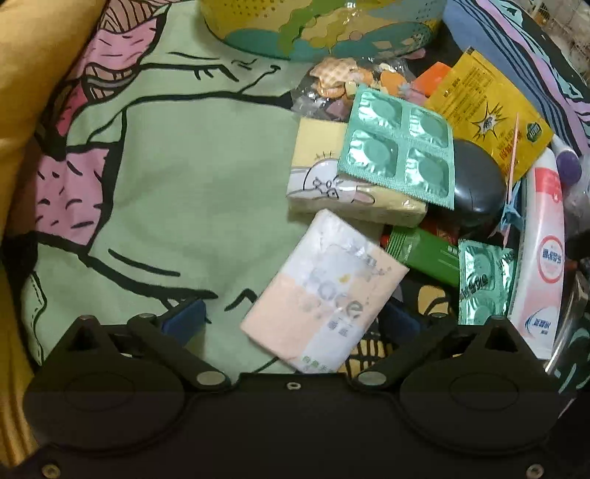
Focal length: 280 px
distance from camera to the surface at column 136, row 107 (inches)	7.0
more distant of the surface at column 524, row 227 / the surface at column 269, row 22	surface at column 269, row 22
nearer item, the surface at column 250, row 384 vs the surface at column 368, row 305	surface at column 250, row 384
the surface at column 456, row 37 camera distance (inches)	7.4
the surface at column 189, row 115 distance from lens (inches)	6.9
